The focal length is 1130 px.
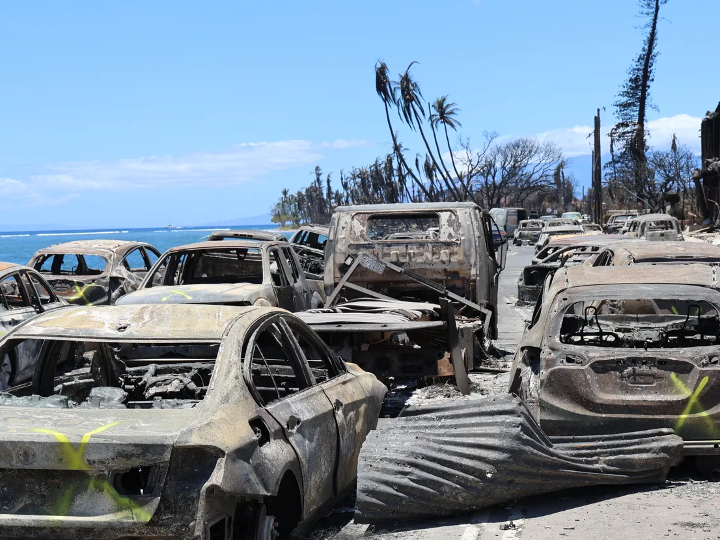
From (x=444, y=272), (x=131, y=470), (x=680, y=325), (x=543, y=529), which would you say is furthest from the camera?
(x=444, y=272)

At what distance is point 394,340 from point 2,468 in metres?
6.56

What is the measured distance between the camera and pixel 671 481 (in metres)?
7.93

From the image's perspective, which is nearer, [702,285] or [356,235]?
[702,285]

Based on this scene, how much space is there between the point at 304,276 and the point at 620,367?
701 centimetres

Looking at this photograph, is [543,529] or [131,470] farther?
[543,529]

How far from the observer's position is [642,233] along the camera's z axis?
98.4 feet

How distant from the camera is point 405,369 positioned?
11.2m

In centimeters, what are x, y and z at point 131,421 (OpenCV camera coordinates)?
(-111, 74, 551)

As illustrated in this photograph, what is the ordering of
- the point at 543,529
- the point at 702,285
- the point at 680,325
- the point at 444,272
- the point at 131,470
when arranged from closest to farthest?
the point at 131,470 → the point at 543,529 → the point at 702,285 → the point at 680,325 → the point at 444,272

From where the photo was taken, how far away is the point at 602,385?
8.05 meters

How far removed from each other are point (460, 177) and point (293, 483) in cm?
7397

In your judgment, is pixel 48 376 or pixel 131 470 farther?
pixel 48 376

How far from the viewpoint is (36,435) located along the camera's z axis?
5320 millimetres

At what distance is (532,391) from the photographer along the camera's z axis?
8235mm

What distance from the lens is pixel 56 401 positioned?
637 cm

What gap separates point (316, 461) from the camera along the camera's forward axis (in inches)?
256

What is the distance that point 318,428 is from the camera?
6603mm

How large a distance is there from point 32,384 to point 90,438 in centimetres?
209

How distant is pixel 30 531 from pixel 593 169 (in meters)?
71.7

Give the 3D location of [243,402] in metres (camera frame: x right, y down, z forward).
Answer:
(-0.60, 0.68, 5.84)

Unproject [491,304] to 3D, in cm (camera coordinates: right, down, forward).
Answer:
(171, 45, 1464)

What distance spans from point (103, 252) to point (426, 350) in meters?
9.31
